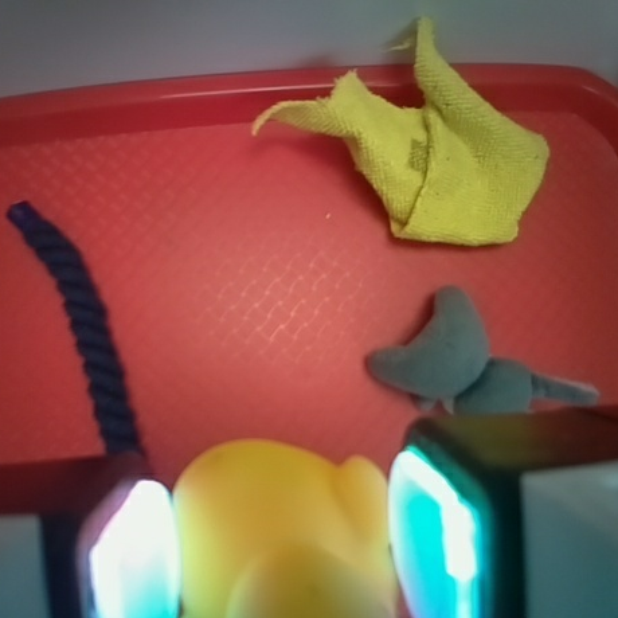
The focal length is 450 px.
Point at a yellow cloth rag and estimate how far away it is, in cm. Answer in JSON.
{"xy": [456, 171], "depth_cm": 20.7}
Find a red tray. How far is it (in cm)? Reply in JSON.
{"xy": [250, 269], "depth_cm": 22.7}
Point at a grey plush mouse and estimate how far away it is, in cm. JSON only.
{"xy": [446, 366], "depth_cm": 19.1}
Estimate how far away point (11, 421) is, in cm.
22.0
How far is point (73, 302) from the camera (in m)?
0.222
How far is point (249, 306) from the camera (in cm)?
22.6
